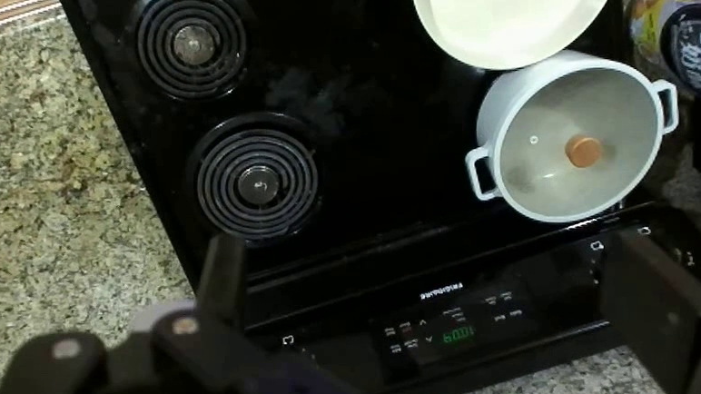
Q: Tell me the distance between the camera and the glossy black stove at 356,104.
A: 98.5 centimeters
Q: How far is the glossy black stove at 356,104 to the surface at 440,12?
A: 17.5 centimeters
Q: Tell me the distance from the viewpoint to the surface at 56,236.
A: 104.2 centimeters
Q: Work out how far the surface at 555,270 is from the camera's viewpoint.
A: 97.7 centimeters
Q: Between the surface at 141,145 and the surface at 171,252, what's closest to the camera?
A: the surface at 141,145
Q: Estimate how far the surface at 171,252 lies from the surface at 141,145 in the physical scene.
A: 22.5 centimeters
